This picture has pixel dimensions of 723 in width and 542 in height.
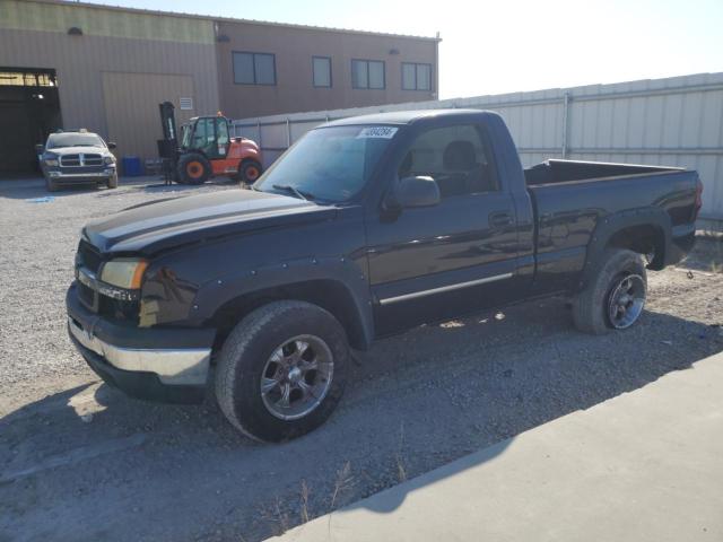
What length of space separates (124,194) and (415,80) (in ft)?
86.0

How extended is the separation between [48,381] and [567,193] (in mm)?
4332

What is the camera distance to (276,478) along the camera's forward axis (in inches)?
131

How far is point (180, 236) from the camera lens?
3377mm

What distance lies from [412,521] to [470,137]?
115 inches

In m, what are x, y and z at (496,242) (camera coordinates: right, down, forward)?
(1.00, -0.21, 4.48)

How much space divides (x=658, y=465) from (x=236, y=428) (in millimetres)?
2366

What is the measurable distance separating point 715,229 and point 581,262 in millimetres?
6467

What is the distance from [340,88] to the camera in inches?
1437

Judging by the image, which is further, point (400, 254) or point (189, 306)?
point (400, 254)

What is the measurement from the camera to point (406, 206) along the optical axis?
152 inches

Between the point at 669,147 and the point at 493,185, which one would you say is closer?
the point at 493,185

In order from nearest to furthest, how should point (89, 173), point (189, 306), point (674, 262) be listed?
1. point (189, 306)
2. point (674, 262)
3. point (89, 173)

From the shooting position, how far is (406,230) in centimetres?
402

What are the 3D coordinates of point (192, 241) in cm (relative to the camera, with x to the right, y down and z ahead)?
(-94, -17, 338)

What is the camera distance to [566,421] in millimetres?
3711

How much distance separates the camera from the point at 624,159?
11.2m

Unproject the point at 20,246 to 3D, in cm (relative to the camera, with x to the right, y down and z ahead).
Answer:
(-573, -41, 1022)

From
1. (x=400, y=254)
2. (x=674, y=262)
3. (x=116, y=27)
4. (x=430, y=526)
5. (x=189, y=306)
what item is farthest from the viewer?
(x=116, y=27)

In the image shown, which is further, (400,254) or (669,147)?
(669,147)

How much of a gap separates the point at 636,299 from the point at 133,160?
26.8m

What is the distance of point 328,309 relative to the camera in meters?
4.00

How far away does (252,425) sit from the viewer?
11.6 feet
